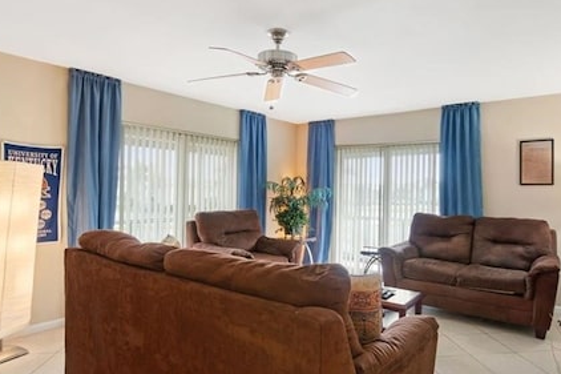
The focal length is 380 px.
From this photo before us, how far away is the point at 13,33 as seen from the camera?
3.09 meters

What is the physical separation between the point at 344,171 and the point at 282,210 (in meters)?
1.26

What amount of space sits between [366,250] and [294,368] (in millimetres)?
4243

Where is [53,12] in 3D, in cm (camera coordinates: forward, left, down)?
(267, 145, -113)

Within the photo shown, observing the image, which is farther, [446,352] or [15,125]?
[15,125]

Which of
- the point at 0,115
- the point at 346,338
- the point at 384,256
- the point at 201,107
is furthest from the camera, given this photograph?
the point at 201,107

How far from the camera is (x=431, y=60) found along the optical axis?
321 centimetres

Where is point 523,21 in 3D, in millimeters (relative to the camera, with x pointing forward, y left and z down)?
(2395, -1620, -1097)

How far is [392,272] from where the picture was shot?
4.20 m

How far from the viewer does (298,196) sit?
6243mm

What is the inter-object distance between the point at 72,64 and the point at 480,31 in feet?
11.7

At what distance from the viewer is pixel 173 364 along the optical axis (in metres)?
1.71

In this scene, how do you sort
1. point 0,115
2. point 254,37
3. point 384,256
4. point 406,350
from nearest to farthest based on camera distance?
point 406,350 < point 254,37 < point 0,115 < point 384,256

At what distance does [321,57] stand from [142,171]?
287cm

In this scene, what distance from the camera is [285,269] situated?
1444mm

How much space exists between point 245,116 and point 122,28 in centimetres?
283

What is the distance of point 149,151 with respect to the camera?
15.3 ft

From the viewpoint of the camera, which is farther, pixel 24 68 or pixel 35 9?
pixel 24 68

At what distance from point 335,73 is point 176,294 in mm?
2735

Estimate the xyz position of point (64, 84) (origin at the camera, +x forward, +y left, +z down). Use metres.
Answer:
(3.92, 2.04, -0.98)

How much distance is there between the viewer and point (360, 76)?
147 inches

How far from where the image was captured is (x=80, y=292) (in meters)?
2.37
